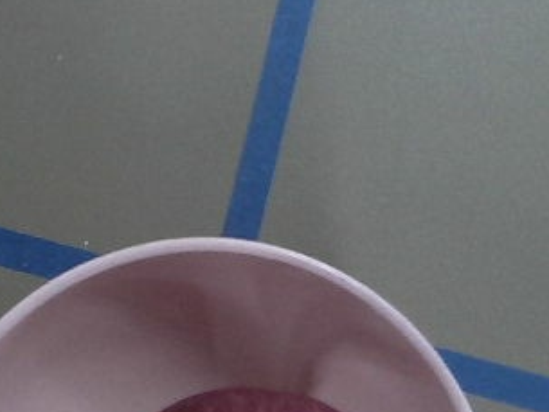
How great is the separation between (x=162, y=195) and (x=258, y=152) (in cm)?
2.9

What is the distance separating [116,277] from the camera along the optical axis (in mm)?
180

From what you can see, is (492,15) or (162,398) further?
(492,15)

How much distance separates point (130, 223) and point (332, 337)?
0.209ft

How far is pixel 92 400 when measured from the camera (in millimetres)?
205

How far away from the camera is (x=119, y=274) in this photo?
0.179 m

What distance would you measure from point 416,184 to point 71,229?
9.6 centimetres

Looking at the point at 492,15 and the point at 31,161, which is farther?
the point at 492,15

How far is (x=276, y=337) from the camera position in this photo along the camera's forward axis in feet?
0.665

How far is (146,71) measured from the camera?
0.742 feet

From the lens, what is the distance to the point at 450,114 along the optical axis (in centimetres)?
24.0

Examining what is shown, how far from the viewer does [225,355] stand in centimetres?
20.9

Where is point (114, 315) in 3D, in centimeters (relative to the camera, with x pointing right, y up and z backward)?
(-3.7, -2.6, -19.3)

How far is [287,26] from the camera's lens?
9.19 inches

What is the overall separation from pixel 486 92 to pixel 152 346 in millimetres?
118

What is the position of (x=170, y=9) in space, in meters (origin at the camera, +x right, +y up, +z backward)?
(-0.029, 0.055, -0.228)

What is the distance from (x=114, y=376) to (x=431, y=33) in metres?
0.128

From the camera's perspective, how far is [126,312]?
19.4 cm

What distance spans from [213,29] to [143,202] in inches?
2.05

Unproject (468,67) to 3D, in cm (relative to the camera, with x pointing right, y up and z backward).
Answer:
(5.5, 3.9, -24.1)
